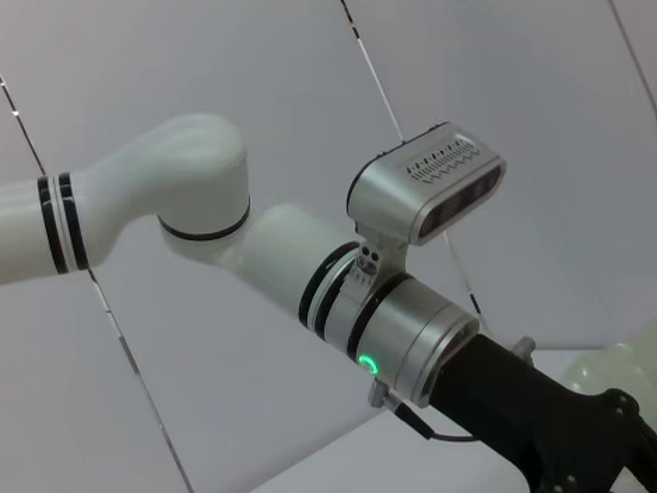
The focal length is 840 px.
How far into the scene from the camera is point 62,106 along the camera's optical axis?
0.922 metres

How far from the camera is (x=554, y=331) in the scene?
0.940 metres

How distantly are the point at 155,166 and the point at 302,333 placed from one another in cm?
54.2

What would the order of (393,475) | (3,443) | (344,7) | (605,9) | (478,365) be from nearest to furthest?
1. (478,365)
2. (605,9)
3. (393,475)
4. (3,443)
5. (344,7)

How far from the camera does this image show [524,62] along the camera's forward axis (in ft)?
2.606

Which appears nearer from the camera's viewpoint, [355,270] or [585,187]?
[355,270]

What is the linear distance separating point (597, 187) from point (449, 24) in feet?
0.770

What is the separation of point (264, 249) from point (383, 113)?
571mm

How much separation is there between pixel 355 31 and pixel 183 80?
222 mm

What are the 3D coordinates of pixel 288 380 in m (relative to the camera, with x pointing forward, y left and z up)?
(0.986, 0.046, -0.155)

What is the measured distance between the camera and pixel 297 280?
0.487m

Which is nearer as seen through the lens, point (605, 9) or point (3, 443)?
point (605, 9)

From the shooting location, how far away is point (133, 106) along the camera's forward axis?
0.943 metres

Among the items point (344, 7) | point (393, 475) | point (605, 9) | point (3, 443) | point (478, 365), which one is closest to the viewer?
point (478, 365)

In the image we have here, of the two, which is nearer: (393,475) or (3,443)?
(393,475)

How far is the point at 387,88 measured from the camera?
1.026 m

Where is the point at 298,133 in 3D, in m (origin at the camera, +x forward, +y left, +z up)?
(1.000, 0.036, 0.134)

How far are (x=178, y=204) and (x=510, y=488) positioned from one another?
13.76 inches

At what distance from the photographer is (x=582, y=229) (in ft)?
2.706

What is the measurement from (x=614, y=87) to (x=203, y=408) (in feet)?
1.817

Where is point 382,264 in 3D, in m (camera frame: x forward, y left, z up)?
(0.457, -0.029, -0.010)

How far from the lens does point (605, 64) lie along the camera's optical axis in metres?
0.708

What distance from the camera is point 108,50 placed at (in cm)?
93.7
